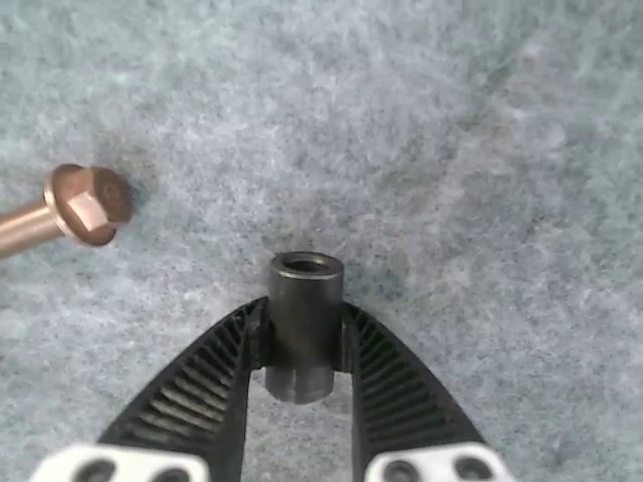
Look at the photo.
camera depth of the spot at pixel column 89, row 102 - 0.109 m
Distance (the spot at pixel column 507, row 176, the spot at pixel column 605, row 273) - 0.040 m
the black sleeve near column 303, row 321 z distance from camera - 0.109 m
camera depth of the spot at pixel column 570, row 329 - 0.128 m
measured depth of the spot at pixel column 507, row 176 - 0.114 m
measured distance the spot at pixel column 523, row 142 to the black sleeve near column 303, row 321 - 0.070 m
the spot at pixel column 570, row 329 → the spot at pixel column 89, row 102 length - 0.139 m
Euclidean distance the spot at pixel column 568, row 352 to the spot at pixel column 295, row 342 - 0.079 m
